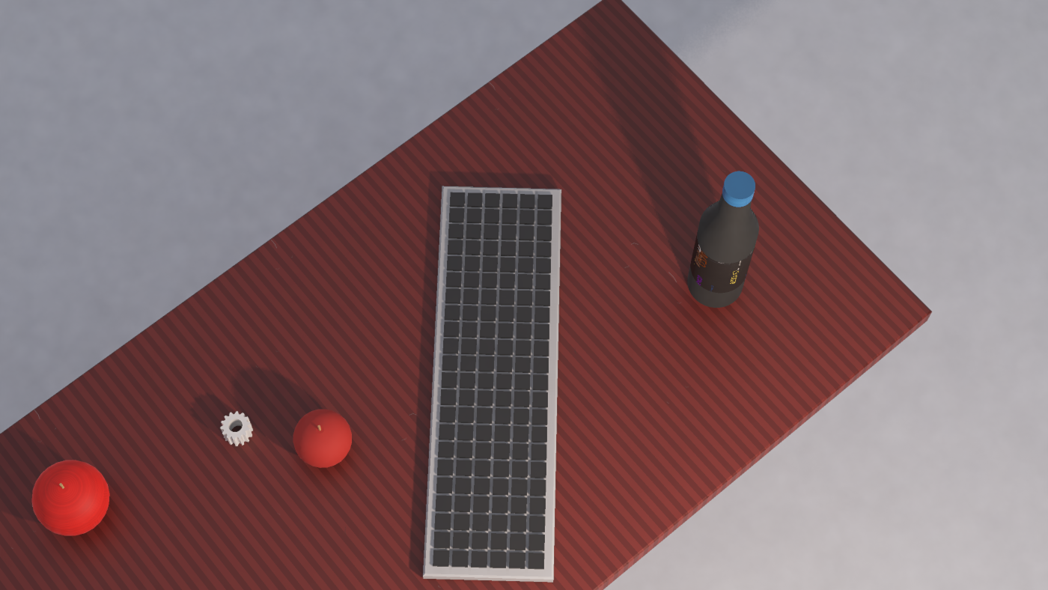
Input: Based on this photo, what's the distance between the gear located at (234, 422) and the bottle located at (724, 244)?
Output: 0.53 metres
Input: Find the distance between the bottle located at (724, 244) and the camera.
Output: 1.81 metres
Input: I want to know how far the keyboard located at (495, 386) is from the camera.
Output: 1.89 metres
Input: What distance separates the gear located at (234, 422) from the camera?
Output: 1.88 metres
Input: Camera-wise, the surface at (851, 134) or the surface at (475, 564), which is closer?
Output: the surface at (475, 564)
